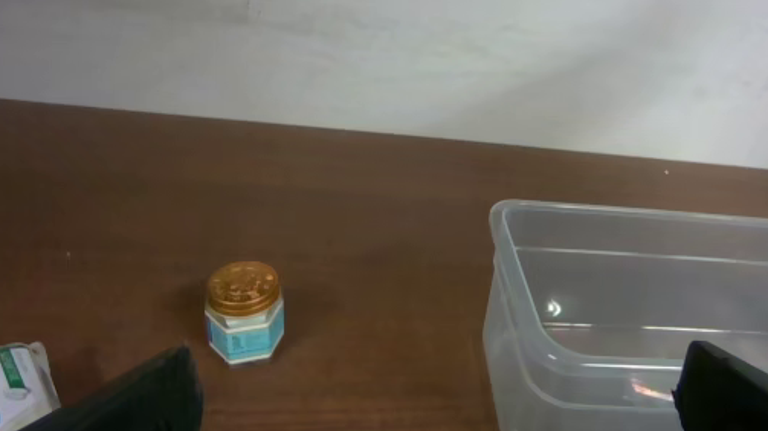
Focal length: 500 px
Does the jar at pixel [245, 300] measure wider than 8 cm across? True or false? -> False.
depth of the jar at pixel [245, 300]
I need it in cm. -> 27.6
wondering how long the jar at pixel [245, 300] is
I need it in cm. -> 5.9
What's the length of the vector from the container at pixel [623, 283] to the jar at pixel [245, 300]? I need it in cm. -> 24.9
